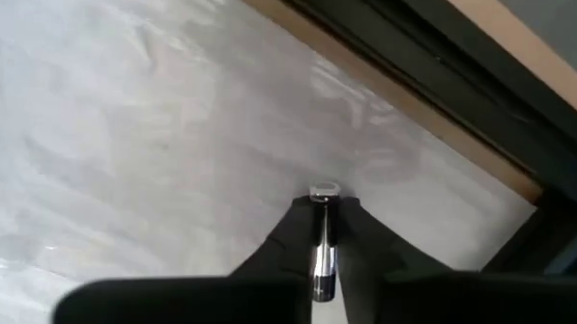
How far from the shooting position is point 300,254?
2.63 inches

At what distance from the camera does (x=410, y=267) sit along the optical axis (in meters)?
0.061

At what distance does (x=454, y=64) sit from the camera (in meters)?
0.089

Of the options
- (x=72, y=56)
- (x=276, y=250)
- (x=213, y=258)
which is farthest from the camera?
(x=213, y=258)

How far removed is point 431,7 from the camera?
82 millimetres

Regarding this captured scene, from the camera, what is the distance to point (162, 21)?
0.285ft

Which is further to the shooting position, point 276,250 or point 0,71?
point 0,71

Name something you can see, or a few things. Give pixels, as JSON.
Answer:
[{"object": "small silvery battery", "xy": [321, 250]}]

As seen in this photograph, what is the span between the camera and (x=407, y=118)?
99 mm

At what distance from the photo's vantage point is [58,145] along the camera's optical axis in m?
0.097

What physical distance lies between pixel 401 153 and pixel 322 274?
4.8 centimetres

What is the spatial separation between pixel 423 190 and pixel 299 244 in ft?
0.184

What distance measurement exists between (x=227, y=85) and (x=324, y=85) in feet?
0.093

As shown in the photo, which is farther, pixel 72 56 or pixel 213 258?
pixel 213 258

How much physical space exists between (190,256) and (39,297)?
0.196ft

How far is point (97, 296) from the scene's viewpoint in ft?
0.116

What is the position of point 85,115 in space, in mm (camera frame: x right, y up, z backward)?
(-61, 14, -95)

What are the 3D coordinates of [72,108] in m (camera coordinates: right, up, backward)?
(-0.064, 0.016, -0.094)
